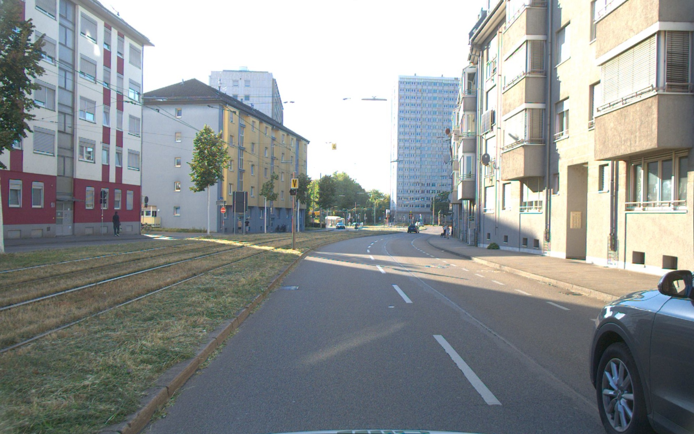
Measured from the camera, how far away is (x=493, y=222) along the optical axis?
32.8 m

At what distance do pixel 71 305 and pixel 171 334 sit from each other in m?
3.51

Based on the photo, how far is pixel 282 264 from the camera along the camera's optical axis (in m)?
17.1

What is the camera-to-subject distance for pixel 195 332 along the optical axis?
720 centimetres

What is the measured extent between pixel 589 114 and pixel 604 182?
2494 millimetres

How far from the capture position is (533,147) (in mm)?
24516

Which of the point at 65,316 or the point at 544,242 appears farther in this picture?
the point at 544,242

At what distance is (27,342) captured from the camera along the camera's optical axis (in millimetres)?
6990

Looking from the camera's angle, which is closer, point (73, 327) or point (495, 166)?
point (73, 327)

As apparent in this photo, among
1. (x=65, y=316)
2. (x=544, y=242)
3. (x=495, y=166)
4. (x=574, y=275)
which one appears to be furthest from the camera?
(x=495, y=166)

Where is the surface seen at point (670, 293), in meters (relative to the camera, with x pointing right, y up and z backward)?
(2.39, -0.57, -4.38)

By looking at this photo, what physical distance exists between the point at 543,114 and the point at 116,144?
1341 inches

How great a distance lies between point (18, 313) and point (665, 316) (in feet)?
27.8

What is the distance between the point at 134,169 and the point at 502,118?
33.2 metres

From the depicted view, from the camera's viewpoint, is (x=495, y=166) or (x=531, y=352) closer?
(x=531, y=352)

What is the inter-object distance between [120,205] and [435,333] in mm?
43879

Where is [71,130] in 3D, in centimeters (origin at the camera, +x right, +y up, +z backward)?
(-1938, 548, -4021)

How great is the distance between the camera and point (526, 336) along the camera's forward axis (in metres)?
7.61

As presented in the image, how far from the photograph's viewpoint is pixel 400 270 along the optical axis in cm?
1720

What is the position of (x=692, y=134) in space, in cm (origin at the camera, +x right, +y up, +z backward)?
(822, 181, -1411)

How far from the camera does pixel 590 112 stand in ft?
66.3

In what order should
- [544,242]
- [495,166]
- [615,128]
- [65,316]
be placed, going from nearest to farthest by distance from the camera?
[65,316]
[615,128]
[544,242]
[495,166]

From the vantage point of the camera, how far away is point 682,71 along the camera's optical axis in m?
14.2
